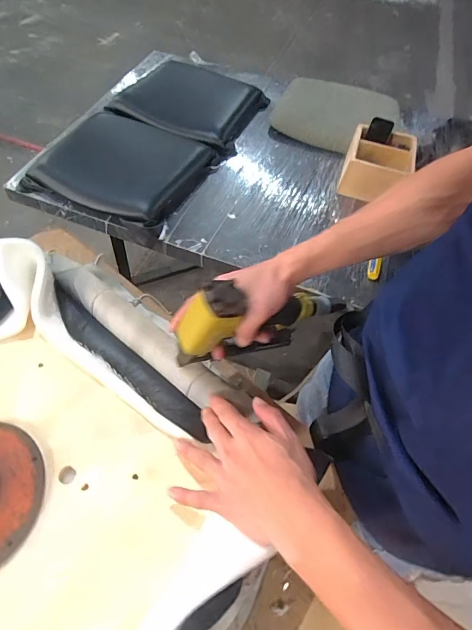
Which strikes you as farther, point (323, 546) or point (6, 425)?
point (6, 425)

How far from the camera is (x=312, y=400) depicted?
82.1 centimetres

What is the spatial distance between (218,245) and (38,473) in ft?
2.50

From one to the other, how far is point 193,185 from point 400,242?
897 millimetres

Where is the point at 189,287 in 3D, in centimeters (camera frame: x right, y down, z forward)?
(-22.5, -15.2, 179.2)

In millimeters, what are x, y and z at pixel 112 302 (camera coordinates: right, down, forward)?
(-178, -23, 534)

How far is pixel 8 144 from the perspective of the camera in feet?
7.41

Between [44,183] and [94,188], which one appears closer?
[44,183]

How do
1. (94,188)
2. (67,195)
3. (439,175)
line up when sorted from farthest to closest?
(94,188), (67,195), (439,175)

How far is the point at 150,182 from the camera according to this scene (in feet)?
4.37

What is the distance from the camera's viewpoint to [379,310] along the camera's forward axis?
0.38m

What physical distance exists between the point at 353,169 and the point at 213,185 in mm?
438

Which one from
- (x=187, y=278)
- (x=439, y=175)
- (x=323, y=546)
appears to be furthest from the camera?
(x=187, y=278)

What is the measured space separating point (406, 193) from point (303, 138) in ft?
3.44

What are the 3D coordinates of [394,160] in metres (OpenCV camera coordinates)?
(0.487, -0.489, 1.142)

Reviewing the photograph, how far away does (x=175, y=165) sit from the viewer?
1.32 metres

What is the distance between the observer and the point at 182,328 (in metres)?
0.43

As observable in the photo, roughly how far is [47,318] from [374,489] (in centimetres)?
44.3

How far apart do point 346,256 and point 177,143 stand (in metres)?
1.06

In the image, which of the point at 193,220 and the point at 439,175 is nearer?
the point at 439,175

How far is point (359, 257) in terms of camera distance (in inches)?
16.93

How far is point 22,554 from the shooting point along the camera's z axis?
0.40 m

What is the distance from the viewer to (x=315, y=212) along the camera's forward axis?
1181mm
